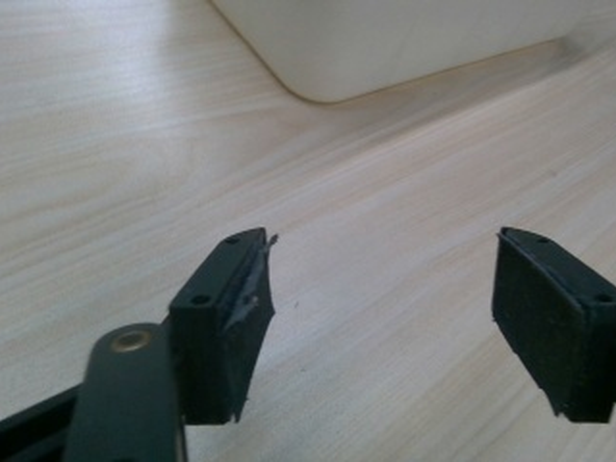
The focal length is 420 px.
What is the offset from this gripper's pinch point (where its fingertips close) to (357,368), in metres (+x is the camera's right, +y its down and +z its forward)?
(-0.002, 0.044, 0.039)

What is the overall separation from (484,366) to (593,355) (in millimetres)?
101

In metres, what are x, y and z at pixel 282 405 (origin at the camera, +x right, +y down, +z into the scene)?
(-0.008, 0.058, 0.140)

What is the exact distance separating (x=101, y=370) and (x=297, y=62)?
17.9 cm

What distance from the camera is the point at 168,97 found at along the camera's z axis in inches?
8.27

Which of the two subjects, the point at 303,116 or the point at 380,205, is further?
the point at 303,116

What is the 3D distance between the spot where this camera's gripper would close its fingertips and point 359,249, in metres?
0.068

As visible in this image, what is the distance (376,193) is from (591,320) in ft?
0.457

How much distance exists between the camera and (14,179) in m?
0.171

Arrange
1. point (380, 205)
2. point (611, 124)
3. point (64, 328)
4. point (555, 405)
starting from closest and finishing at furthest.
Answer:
1. point (555, 405)
2. point (64, 328)
3. point (380, 205)
4. point (611, 124)

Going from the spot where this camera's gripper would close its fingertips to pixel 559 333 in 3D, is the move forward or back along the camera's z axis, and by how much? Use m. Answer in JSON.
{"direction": "back", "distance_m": 0.040}

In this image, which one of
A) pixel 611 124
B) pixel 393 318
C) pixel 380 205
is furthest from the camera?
pixel 611 124

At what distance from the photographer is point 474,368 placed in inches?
6.20

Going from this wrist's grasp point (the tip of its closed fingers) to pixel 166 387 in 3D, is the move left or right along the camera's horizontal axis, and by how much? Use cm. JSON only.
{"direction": "left", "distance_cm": 3.9}

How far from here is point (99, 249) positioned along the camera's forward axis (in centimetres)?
16.0

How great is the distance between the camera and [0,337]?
13.9 centimetres

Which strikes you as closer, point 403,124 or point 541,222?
point 541,222

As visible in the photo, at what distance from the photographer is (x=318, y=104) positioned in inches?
8.91

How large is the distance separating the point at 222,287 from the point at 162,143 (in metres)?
0.138

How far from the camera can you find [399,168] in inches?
8.28

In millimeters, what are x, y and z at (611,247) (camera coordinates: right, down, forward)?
(160, 9, 206)

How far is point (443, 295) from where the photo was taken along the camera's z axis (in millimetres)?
174

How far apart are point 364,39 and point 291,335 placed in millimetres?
140

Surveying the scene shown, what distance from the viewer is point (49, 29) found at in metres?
0.222

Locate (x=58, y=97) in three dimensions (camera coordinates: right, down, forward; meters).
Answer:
(-0.113, -0.061, 0.198)

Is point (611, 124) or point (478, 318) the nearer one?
point (478, 318)

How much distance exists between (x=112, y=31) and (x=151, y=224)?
0.128 m
